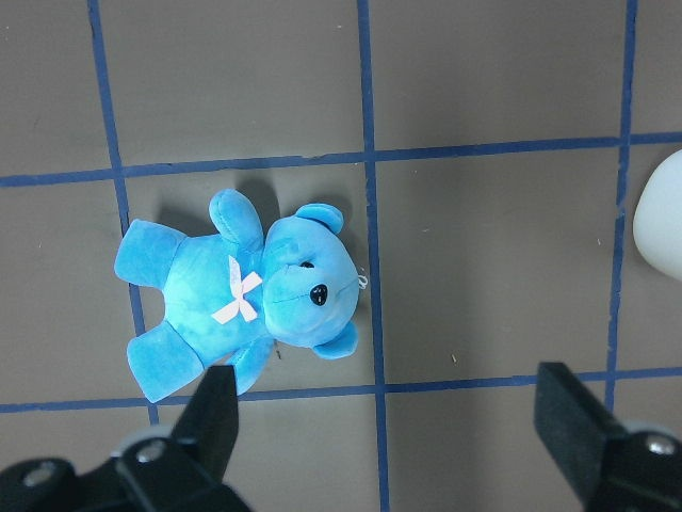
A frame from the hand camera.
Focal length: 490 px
Camera distance of pixel (178, 234), in inches? Answer: 17.1
Which sits in front relative to the camera, pixel (515, 173) or pixel (653, 472)? Answer: pixel (653, 472)
Give the depth of pixel (2, 177) relative to the camera. Report lengths in inches. Answer: 18.4
Check: pixel (352, 20) nearer than 10 in to camera? Return a boolean. Answer: false
What's the depth to pixel (553, 371), in inches? Answer: 5.3
